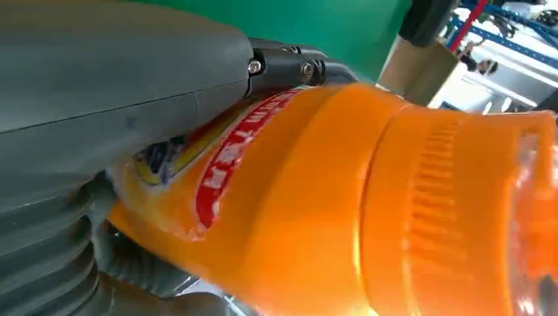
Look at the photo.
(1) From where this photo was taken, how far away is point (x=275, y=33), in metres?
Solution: 0.348 metres
